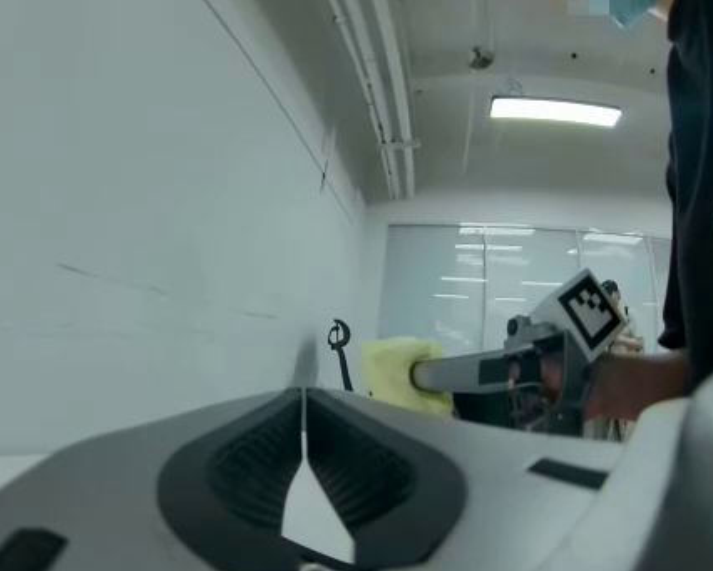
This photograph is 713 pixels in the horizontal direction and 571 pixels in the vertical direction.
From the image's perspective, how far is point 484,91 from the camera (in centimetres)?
209.3

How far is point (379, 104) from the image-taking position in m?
1.620

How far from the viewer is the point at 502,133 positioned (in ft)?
9.050

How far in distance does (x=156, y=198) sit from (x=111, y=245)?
19.3cm

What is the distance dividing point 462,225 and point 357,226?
1.154 m

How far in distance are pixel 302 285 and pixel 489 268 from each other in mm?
2015

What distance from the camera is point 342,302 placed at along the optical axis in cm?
224.8

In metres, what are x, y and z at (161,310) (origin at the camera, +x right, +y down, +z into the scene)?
(-0.567, 0.084, 0.608)

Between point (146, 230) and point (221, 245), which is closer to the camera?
point (146, 230)

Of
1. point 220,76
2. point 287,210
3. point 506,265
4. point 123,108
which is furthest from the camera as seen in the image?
point 506,265

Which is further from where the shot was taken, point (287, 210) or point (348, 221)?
point (348, 221)

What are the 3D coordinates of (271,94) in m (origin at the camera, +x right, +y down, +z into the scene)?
(-0.388, -0.958, 1.014)

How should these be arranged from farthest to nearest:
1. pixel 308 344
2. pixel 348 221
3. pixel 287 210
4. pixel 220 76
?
pixel 348 221 > pixel 308 344 > pixel 287 210 > pixel 220 76

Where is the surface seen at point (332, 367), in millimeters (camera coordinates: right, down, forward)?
(-197, 715, 2155)

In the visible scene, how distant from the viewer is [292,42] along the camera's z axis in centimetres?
112.5

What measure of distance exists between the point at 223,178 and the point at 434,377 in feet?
3.060

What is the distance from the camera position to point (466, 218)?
2671 millimetres

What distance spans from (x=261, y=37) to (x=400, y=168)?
1804mm

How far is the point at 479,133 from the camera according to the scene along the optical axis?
2663 millimetres

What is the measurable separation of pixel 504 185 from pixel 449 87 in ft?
4.003

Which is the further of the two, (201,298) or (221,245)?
(221,245)

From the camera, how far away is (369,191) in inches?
115.62

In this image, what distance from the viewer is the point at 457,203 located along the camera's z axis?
2.719 m
